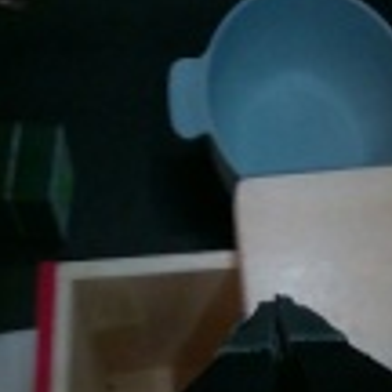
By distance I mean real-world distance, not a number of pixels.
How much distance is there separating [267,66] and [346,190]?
0.516 ft

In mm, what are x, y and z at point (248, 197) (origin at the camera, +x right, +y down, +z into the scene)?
(19, 1, 205)

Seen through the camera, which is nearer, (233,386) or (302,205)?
(233,386)

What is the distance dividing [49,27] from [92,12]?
2.9cm

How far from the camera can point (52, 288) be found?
0.206m

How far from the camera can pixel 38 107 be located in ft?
1.171

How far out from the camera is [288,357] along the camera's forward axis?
0.373 ft

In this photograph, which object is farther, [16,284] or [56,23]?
[56,23]

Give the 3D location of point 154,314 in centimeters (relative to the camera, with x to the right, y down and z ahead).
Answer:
(-1.7, 3.6, 23.2)

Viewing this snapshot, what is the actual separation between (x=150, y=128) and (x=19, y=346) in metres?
0.124

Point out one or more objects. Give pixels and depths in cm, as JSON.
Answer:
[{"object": "blue-grey bowl", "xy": [321, 81], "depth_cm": 35.5}]

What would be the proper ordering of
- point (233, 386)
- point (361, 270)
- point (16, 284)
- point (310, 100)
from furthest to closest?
1. point (310, 100)
2. point (16, 284)
3. point (361, 270)
4. point (233, 386)

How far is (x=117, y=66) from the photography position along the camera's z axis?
372 millimetres

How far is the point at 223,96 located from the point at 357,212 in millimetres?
142

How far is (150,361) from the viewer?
26.6cm

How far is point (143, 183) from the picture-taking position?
335 millimetres

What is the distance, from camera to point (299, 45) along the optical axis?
35.2 cm

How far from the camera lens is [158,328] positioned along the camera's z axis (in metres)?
0.241
